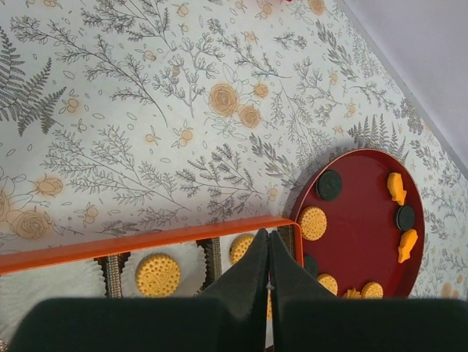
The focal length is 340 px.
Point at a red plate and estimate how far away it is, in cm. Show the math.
Location: (354, 251)
Endpoints: (357, 289), (358, 150)
Span in pixels = sqrt((358 - 357)**2 + (289 - 150)**2) = 139 px
Physical span ~ 22.7 cm
Depth = focal length * physical span / span in pixels = 340 * 22.7 / 139 = 55.5 cm
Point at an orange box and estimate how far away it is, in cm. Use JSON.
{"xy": [108, 250], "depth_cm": 30.2}
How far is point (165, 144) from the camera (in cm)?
37.8
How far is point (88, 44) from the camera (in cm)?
33.2
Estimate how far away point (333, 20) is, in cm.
50.4
